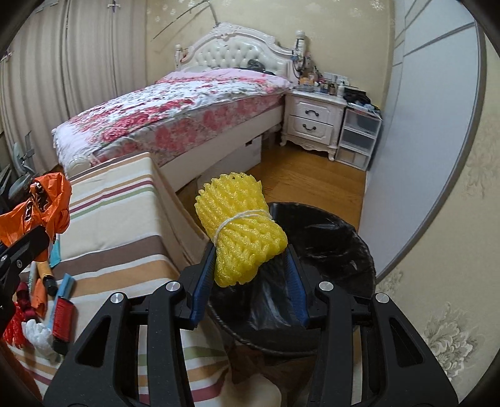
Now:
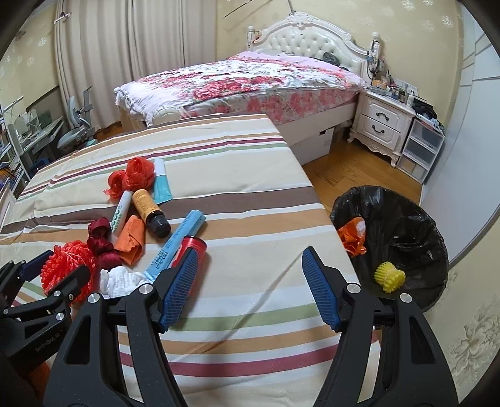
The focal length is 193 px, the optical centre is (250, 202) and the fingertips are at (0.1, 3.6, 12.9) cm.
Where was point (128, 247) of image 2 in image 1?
[36, 305]
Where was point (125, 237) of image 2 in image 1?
[35, 297]
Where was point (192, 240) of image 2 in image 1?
[60, 300]
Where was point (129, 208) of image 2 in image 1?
[36, 273]
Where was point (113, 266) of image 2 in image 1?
[29, 319]
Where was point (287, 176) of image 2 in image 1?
[137, 227]
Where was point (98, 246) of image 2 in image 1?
[22, 305]
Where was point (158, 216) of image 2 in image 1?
[49, 280]
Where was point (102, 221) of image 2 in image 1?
[22, 286]
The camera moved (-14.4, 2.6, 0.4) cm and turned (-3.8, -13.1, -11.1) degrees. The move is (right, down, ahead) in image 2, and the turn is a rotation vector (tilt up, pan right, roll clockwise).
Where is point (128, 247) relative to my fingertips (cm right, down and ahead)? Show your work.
Match in image 1: (36, 305)
Lens distortion: too large to triangulate
Depth by eye ~ 15.6 cm
Right of the camera ~ -11.9 cm
Down from the camera ~ 4.4 cm
From the fingertips = (right, down, depth) - fingertips = (-11.9, 4.4, 15.6) - (0.1, 3.6, 12.9) = (-12.0, 0.8, 2.7) cm
Between the fingers? no
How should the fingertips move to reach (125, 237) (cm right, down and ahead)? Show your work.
Match in image 1: (35, 297)
Lens distortion: too large to triangulate
Depth by eye ~ 16.4 cm
Right of the camera ~ -12.8 cm
Down from the camera ~ 3.6 cm
From the fingertips = (right, down, depth) - fingertips = (-12.8, 3.6, 16.4) - (0.1, 3.6, 12.9) = (-12.9, 0.0, 3.5) cm
Between the fingers? no
